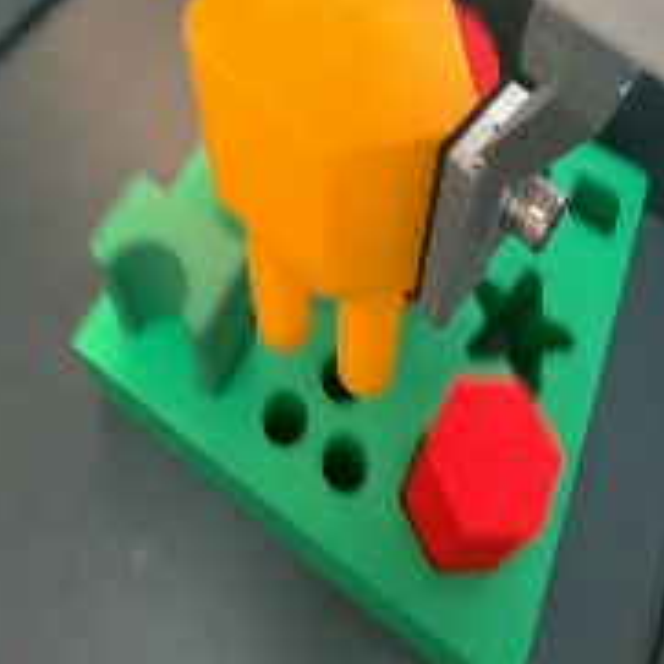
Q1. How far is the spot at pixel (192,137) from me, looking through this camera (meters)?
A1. 0.383 meters

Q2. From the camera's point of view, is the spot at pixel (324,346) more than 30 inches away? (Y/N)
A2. N

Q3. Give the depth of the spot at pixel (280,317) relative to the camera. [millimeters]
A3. 192 millimeters

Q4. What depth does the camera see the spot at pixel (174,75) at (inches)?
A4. 15.8 inches

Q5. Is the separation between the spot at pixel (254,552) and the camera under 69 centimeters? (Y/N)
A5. Y

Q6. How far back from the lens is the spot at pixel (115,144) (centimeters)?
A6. 37.7 centimeters

